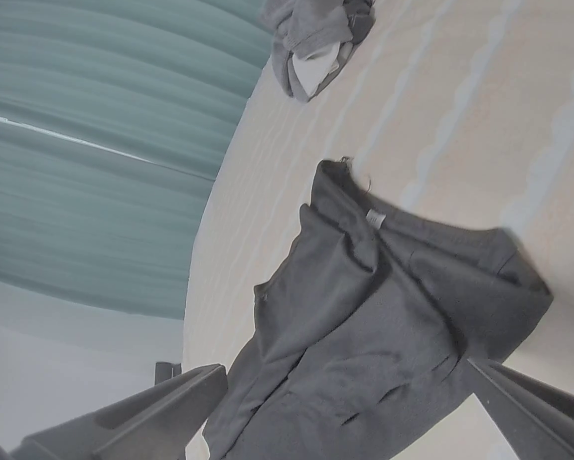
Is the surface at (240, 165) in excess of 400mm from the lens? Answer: yep
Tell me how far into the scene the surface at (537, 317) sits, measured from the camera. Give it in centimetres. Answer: 7.3cm.
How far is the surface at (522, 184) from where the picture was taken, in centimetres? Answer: 9.4cm.
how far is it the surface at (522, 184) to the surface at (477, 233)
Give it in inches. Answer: About 1.4in.
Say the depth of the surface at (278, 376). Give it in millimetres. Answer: Close to 247mm.
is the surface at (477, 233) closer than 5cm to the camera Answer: nope
